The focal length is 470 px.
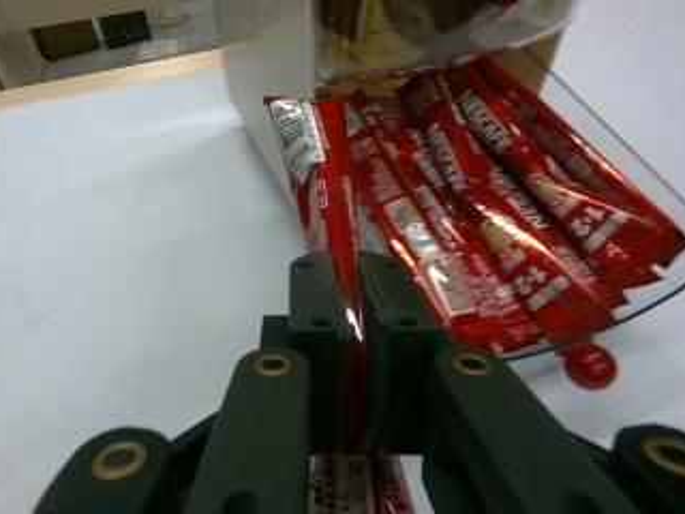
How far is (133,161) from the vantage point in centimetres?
31.1

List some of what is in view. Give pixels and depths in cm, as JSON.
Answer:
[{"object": "red sachet", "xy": [324, 202], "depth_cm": 10.8}, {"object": "small red knob", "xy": [589, 365], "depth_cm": 17.6}]

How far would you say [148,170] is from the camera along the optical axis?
30.5 centimetres

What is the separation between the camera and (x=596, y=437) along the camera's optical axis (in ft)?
0.636

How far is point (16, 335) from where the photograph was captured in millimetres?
216

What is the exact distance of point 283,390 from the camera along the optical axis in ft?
0.211

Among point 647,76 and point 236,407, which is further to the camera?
point 647,76

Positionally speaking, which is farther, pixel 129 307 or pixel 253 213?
pixel 253 213

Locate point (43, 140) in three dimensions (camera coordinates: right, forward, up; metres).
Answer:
(-0.223, 0.329, 0.087)

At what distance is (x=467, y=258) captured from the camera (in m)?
0.192

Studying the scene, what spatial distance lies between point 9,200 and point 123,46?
6.597ft

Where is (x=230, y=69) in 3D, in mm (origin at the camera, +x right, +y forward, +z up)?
(-72, 291, 120)

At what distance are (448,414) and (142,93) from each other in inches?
15.48

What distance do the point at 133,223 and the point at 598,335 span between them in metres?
0.255

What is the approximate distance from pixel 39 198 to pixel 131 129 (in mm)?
87

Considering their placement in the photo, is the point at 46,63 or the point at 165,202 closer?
the point at 165,202

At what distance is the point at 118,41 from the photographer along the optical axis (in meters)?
1.957

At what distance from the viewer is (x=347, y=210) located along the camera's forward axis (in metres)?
0.109
